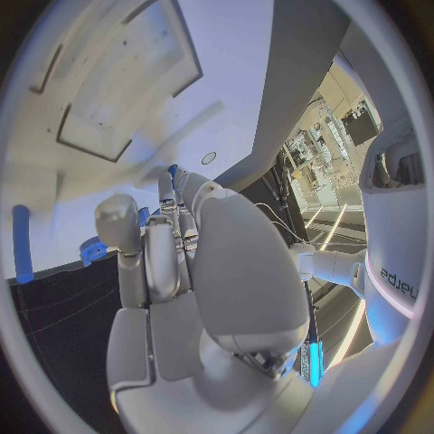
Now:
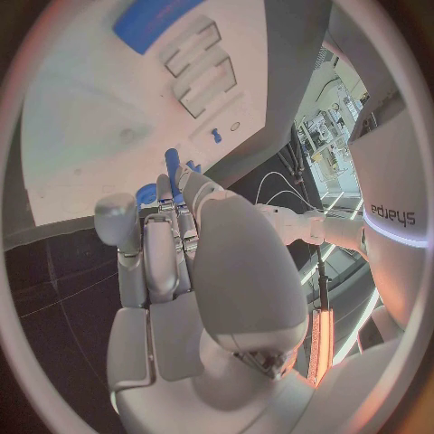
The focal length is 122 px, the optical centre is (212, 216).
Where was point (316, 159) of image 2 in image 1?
[296, 177]
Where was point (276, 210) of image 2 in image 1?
hidden
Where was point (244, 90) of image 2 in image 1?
[226, 100]
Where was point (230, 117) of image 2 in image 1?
[201, 146]
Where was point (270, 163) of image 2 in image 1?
[253, 189]
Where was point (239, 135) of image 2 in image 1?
[216, 166]
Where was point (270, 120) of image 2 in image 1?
[259, 146]
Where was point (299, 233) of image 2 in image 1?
hidden
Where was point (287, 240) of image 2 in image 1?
hidden
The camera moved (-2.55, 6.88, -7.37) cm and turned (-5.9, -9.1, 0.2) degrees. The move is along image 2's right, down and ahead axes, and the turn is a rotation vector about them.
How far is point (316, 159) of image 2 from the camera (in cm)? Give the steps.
In image 1: (296, 177)
Lens distortion: too large to triangulate
Depth ≈ 228.8 cm
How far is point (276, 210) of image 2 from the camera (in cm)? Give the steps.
In image 1: hidden, so can't triangulate
Depth ≈ 37.0 cm
